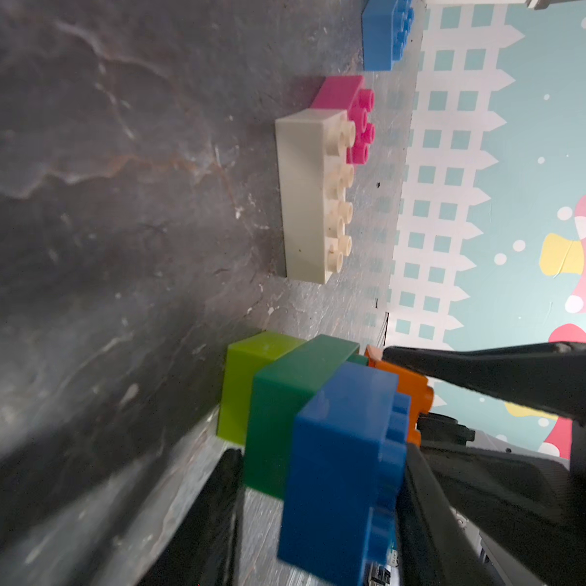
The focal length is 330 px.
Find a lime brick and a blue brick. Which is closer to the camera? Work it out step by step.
Lime brick: at (252, 352), depth ≈ 11.2 cm
Blue brick: at (349, 428), depth ≈ 8.3 cm
Comparison: 8.3 < 11.2
Closer to the camera: blue brick
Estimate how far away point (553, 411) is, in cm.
11.0
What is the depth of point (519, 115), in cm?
55.0
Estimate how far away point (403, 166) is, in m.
0.560
